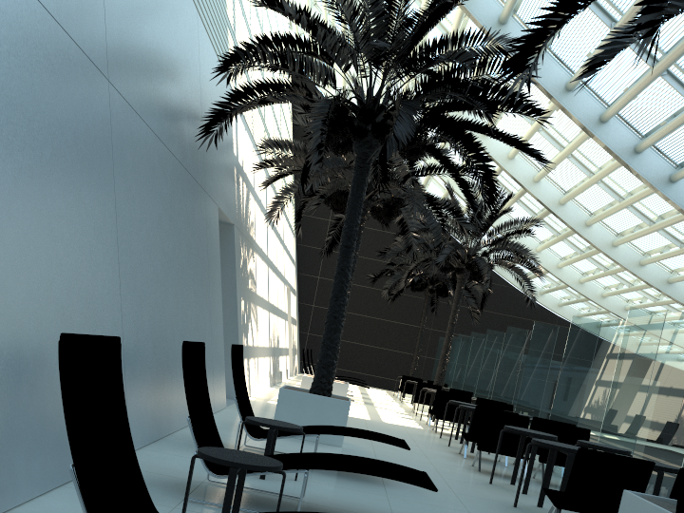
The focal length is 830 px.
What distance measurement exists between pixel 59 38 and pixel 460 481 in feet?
21.5

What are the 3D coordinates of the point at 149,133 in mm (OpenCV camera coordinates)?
(-2029, -1255, 9284)

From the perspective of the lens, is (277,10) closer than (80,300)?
No

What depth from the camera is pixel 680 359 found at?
10406 millimetres

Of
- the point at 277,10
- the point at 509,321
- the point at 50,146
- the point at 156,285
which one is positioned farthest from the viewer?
the point at 509,321

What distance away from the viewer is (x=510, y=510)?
8.39 m

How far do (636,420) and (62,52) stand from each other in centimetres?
847

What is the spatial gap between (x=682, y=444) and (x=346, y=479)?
422cm

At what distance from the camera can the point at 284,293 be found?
28485 millimetres

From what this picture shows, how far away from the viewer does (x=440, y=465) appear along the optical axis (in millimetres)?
11347

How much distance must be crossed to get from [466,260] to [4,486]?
21.2 m

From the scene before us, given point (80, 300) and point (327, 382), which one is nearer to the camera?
point (80, 300)

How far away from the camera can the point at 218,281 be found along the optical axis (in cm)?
1352

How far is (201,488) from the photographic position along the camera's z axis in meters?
6.44

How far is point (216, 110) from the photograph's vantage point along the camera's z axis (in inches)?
464

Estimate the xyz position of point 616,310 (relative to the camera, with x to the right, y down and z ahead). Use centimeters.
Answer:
(980, 189, 2993)

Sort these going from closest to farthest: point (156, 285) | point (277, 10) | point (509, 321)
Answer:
point (156, 285), point (277, 10), point (509, 321)

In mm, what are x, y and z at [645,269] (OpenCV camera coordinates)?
(8609, 371, 23983)

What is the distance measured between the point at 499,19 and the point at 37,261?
48.0 feet

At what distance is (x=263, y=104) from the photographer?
1293 centimetres

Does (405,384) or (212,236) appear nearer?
(212,236)

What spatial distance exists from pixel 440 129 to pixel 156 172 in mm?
4268

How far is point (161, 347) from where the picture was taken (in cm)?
906
